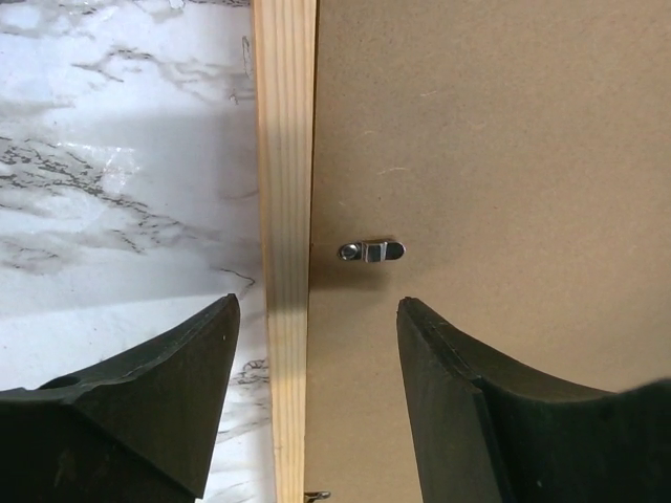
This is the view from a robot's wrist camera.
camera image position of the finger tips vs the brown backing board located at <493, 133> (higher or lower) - Lower
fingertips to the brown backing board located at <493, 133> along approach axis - 4.3 cm
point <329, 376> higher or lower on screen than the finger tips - Lower
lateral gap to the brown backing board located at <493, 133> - Right 6.1 cm
